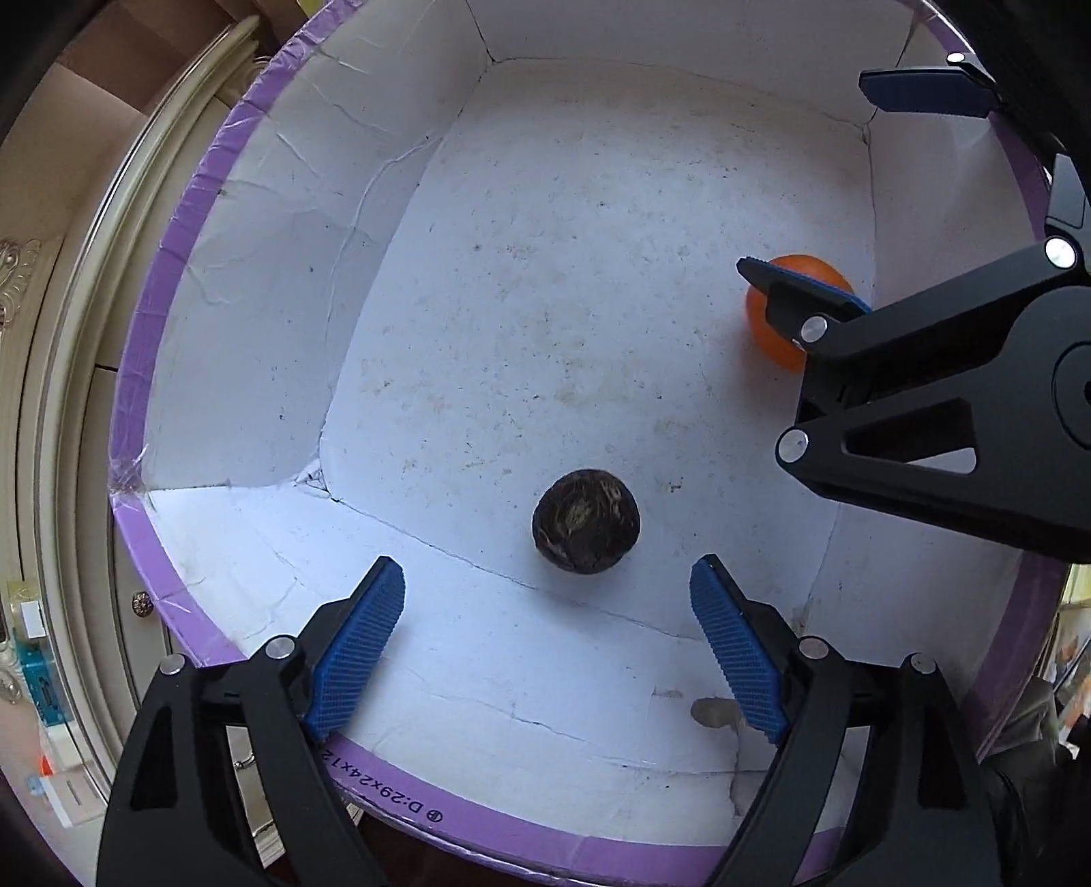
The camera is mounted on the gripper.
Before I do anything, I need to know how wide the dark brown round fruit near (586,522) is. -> 1.5 inches
